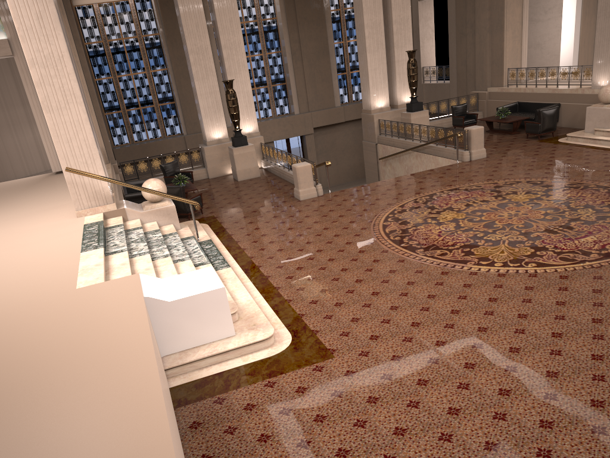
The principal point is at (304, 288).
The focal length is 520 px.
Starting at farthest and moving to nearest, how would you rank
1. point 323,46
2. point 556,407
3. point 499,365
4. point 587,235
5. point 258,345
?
point 323,46, point 587,235, point 258,345, point 499,365, point 556,407

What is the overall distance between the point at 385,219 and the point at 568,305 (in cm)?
466

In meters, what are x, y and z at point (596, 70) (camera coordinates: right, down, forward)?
(8.23, -6.18, 14.84)

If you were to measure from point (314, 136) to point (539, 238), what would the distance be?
59.2ft

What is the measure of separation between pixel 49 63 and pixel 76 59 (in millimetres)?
5760

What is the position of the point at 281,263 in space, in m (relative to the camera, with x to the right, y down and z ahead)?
(-0.40, -0.43, 8.96)

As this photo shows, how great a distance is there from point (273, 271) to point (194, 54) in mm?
9948

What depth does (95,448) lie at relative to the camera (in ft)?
11.8

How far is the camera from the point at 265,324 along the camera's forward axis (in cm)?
669

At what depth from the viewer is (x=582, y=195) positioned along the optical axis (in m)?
10.1

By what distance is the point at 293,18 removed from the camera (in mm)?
22528

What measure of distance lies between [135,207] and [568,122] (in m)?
13.1

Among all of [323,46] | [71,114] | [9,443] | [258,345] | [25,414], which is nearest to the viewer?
[9,443]

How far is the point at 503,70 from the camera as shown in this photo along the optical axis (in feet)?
60.7

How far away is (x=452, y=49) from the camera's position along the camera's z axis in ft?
68.4

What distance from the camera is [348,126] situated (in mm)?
25304

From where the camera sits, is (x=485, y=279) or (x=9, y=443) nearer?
(x=9, y=443)

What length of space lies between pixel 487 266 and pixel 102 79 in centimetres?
1936

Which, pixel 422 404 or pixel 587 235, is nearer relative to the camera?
pixel 422 404

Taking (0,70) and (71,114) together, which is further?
(0,70)

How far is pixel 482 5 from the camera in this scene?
1841cm

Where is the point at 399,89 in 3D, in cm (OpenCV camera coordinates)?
(326, -691, 1813)

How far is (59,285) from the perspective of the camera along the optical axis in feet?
21.9
